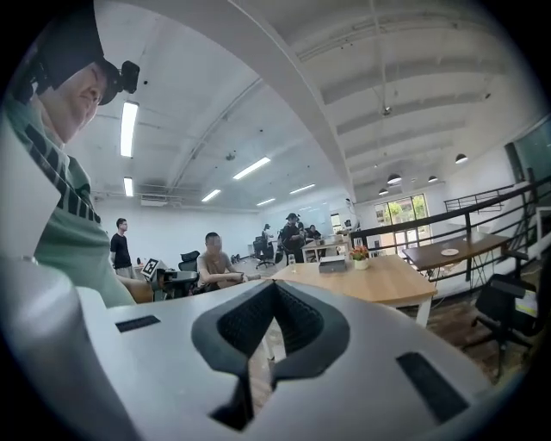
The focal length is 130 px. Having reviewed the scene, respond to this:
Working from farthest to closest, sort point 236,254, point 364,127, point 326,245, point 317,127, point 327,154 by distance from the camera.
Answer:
point 236,254
point 364,127
point 326,245
point 327,154
point 317,127

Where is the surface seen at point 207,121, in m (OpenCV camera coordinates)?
(-1.341, -1.867, 2.028)

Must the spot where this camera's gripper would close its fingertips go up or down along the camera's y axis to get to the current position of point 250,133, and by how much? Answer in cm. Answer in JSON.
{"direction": "up", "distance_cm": 210.8}

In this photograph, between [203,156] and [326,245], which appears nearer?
[326,245]

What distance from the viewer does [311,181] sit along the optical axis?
6091mm

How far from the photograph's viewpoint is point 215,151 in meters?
3.15

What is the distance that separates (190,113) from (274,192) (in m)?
5.44

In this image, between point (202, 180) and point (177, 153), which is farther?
point (202, 180)

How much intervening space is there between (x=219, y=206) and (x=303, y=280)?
5.62 metres

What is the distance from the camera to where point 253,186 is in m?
6.35

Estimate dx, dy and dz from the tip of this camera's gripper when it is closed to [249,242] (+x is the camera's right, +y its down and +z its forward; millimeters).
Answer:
(-1507, 1362, 6954)

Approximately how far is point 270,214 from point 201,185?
3.73m

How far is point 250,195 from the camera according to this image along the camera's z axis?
7097mm

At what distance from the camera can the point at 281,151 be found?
386.2 centimetres

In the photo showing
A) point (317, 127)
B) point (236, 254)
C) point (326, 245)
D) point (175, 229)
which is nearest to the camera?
point (317, 127)

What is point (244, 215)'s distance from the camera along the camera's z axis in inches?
284.19

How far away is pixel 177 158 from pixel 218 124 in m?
1.59

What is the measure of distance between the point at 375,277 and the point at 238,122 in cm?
336.7

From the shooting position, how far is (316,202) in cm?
621.8

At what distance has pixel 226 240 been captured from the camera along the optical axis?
19.832ft

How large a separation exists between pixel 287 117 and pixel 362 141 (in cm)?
298.1

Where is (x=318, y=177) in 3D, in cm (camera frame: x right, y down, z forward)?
(207.8, -196.0, 601.0)

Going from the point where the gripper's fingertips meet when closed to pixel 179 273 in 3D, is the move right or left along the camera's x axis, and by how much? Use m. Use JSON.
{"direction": "left", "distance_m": 0.274}

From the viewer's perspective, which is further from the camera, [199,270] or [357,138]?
[357,138]

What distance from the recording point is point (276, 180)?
610.9cm

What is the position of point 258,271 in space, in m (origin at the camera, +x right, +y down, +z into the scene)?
(-0.579, 1.791, 4.035)

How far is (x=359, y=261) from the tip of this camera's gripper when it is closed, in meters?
1.11
